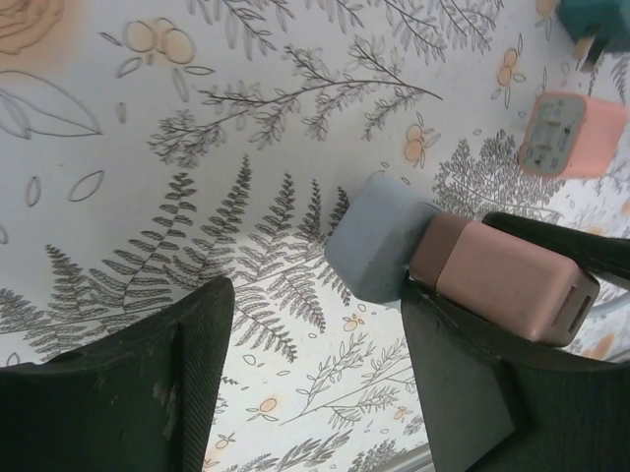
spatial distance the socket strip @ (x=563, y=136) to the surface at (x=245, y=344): 184 millimetres
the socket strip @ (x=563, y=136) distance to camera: 191 millimetres
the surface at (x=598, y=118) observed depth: 186 millimetres
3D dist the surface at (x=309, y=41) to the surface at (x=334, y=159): 44 millimetres
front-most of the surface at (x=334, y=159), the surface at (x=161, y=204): the surface at (x=161, y=204)
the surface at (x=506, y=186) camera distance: 217 millimetres
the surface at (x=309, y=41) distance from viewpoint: 132 millimetres
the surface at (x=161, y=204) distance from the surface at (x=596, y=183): 286 millimetres
